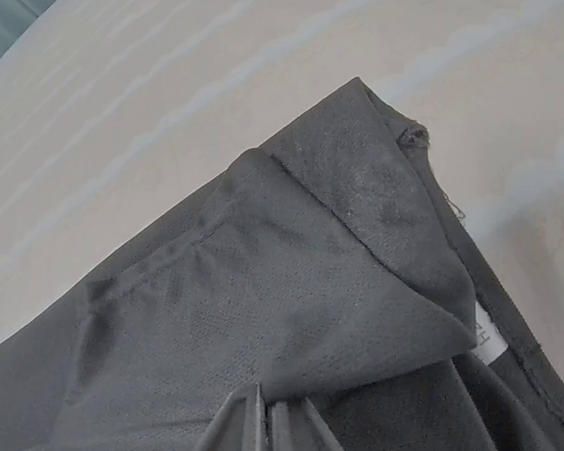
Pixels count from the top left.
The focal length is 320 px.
The range from the camera to the surface at x=384, y=226 is 10.9 centimeters.
In this image, the depth of the surface at x=44, y=15 is roughly 80.9 centimeters.
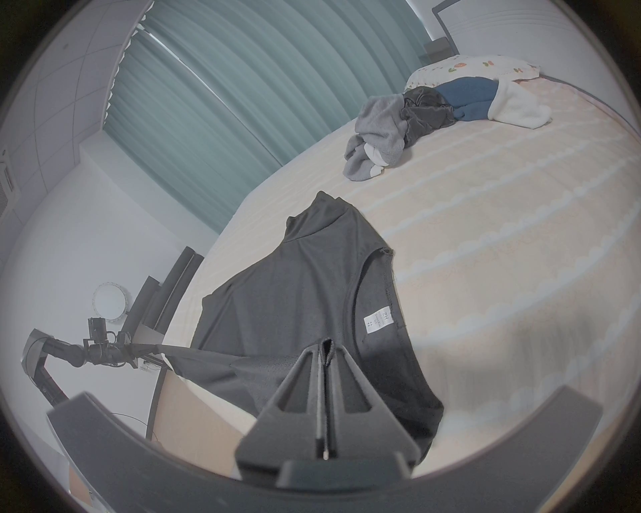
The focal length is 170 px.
The range from the camera to the surface at x=183, y=231 is 212.8 centimeters.
In this image, the depth of the surface at x=377, y=292 is roughly 19.2 centimeters.
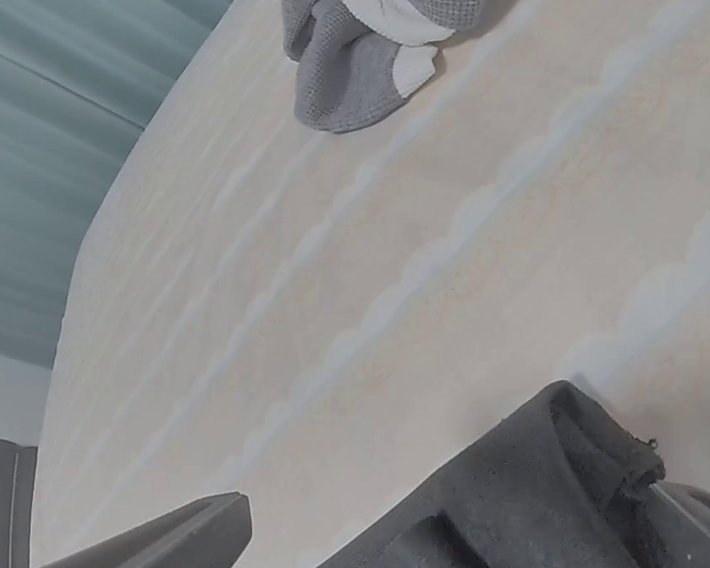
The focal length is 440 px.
The range from the camera to the surface at x=142, y=336 is 46.6 centimeters.
In this image, the depth of the surface at x=577, y=405 is roughly 10.9 centimeters.
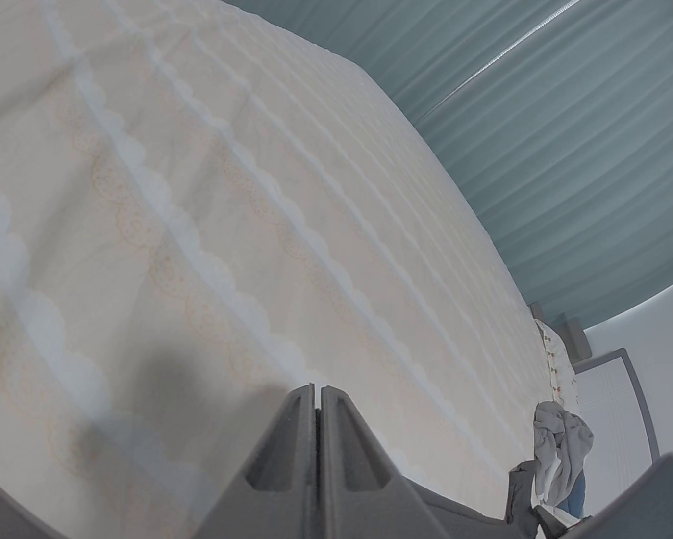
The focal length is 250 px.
The range from the camera to the surface at x=297, y=53 is 39.9 centimeters.
In this image, the depth of the surface at x=480, y=432 is roughly 24.9 centimeters.
